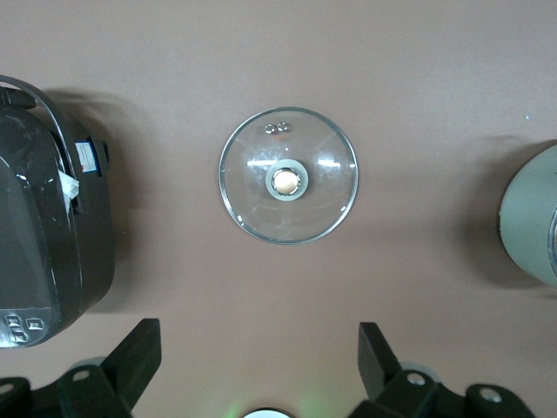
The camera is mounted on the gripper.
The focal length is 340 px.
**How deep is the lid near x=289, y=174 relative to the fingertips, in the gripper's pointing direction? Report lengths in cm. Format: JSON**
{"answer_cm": 37.6}

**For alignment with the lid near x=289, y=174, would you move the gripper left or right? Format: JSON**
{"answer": "right"}

